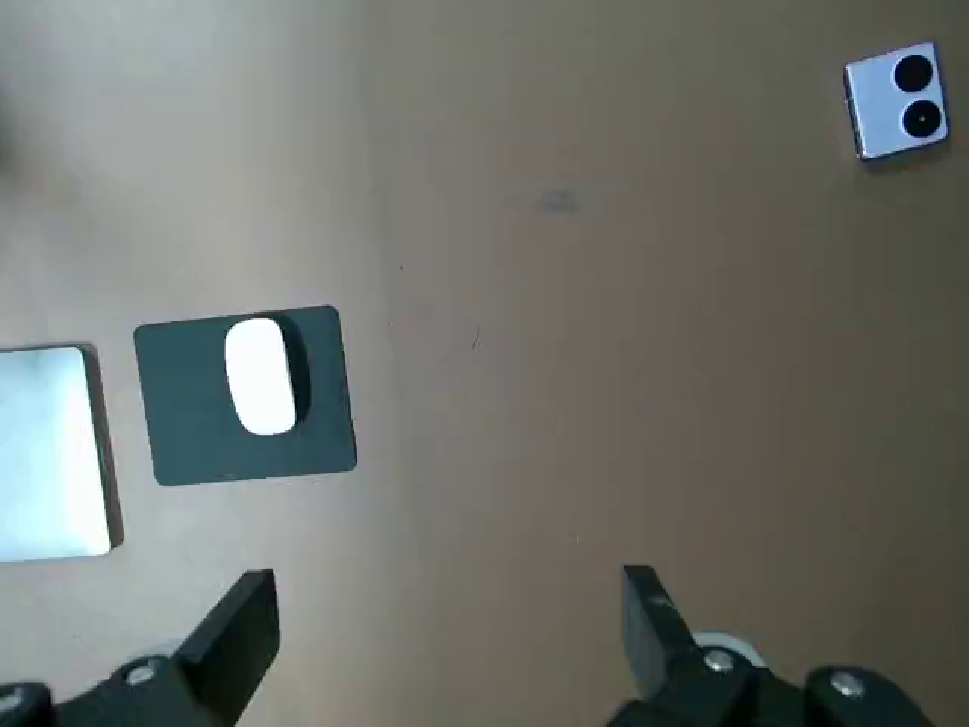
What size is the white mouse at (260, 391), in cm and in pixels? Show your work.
True size ≈ 11.3 cm
Endpoints: (249, 320), (268, 435)
Apparent size = √((268 − 249)² + (435 − 320)²) = 117 px
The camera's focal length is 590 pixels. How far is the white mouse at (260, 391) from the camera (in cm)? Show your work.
Depth = focal length × true size / apparent size = 590 × 11.3 / 117 = 57.0 cm
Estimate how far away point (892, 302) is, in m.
0.548
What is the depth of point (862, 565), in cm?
57.1
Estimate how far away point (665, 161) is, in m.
0.545
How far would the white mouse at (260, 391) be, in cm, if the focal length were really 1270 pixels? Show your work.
Depth = focal length × true size / apparent size = 1270 × 11.3 / 117 = 122.7 cm
